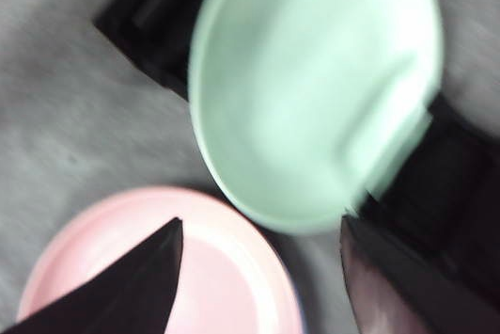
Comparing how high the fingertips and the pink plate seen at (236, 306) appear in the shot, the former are higher.
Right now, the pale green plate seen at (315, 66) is 7.3 in from the gripper tips.
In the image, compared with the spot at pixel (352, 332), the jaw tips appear higher.
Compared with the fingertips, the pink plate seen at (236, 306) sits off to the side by 0.7 in to the left.
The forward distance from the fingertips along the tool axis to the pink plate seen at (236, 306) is 5.8 in.
